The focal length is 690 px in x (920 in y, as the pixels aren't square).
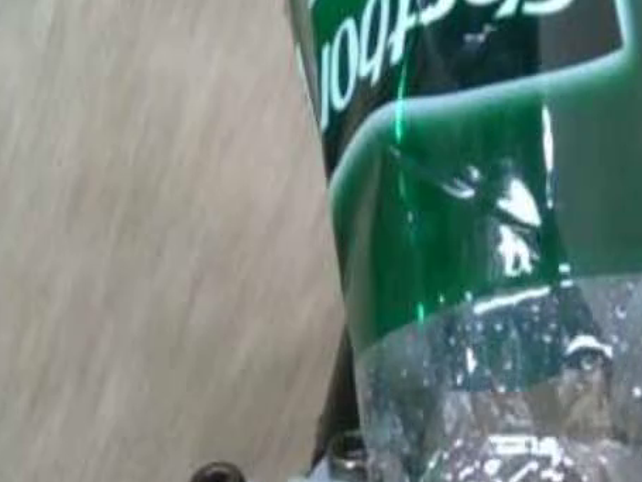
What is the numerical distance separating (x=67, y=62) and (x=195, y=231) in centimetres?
6.0

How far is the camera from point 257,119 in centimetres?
21.1

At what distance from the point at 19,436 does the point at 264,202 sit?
74 mm

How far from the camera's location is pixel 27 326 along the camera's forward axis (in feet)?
0.62

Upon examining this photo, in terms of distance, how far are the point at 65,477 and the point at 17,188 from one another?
6.5 cm

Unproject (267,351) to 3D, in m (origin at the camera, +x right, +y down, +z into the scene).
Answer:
(-0.013, 0.022, 0.182)

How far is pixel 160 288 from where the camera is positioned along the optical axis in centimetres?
19.1

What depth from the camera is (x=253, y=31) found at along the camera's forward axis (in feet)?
0.74

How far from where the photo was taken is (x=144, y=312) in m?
0.19

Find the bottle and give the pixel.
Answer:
(514, 271)

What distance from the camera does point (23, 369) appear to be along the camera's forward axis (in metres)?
0.18

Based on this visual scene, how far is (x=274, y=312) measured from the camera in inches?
7.33

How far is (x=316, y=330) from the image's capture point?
0.18m

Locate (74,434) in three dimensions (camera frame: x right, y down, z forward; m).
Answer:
(-0.058, 0.035, 0.176)

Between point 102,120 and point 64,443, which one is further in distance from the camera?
point 102,120

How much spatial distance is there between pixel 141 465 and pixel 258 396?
0.03m
